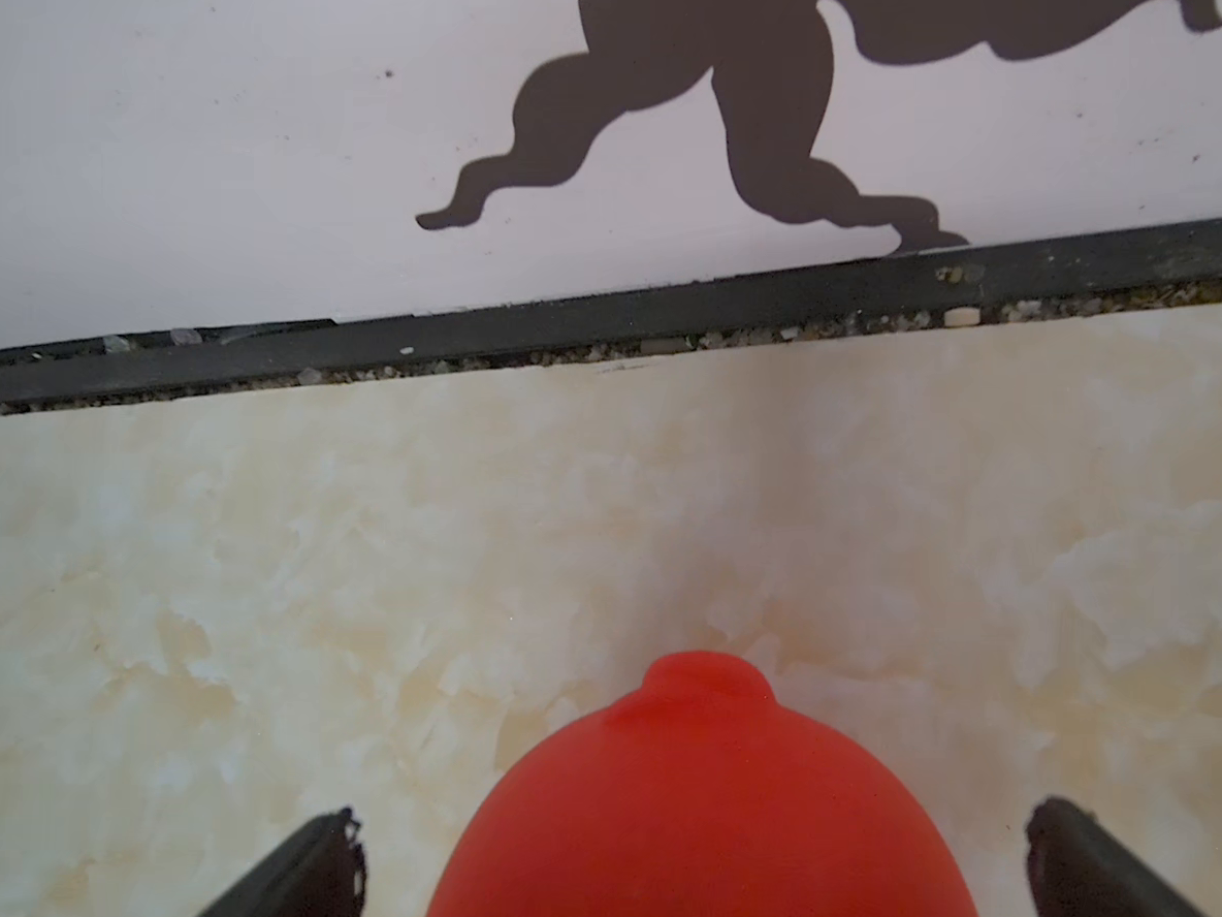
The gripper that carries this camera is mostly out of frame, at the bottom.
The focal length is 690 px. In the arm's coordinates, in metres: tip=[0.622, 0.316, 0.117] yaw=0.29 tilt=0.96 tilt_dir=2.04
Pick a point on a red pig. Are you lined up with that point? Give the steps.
Red pig: at (694, 854)
Spot straight below the gripper: (694, 850)
Offset right in the picture ≈ 0.001 m
Offset up in the picture ≈ 0.000 m
Picture right, in the arm's axes = (cos(yaw), sin(yaw)) = (cos(0.29), sin(0.29)) = (0.958, 0.286)
Picture up, in the arm's axes = (-sin(yaw), cos(yaw)) = (-0.286, 0.958)
Move = offset right × picture right + offset up × picture up = 0.001 × (0.958, 0.286) + 0.000 × (-0.286, 0.958) = (0.001, 0.000) m
Target = tip + move = (0.622, 0.316) + (0.001, 0.000) = (0.623, 0.316) m
Distance to move = √(0.001² + 0.000²) = 0.001 m
Lined up (within 0.02 m)? 0.001 < 0.02, so yes
